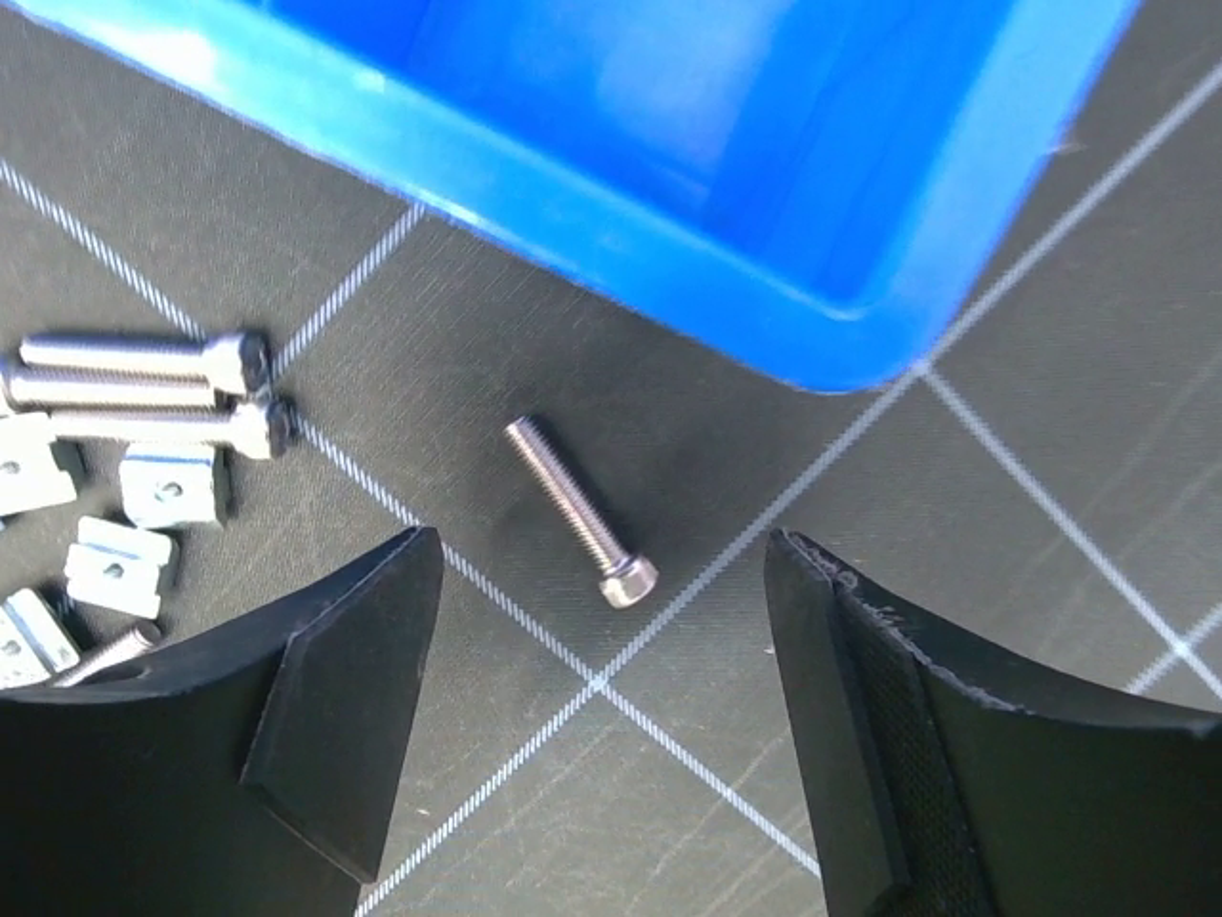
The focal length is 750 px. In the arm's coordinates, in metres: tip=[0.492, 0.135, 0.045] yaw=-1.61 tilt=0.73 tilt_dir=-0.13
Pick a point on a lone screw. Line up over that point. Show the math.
Lone screw: pixel (581, 511)
Where the gripper would land: (593, 519)
Error right in the picture ≈ -0.002 m
Error up in the picture ≈ 0.002 m
Picture right, in the arm's axes = (cos(yaw), sin(yaw)) = (cos(-1.61), sin(-1.61)) = (-0.039, -0.999)
Picture up, in the arm's axes = (-sin(yaw), cos(yaw)) = (0.999, -0.039)
Move = error right × picture right + error up × picture up = -0.002 × (-0.039, -0.999) + 0.002 × (0.999, -0.039) = (0.002, 0.002) m
Target = tip + move = (0.492, 0.135) + (0.002, 0.002) = (0.494, 0.137) m
Distance to move = √(0.002² + 0.002²) = 0.003 m
Lined up before moving (within 0.02 m)? 0.003 < 0.02, so yes
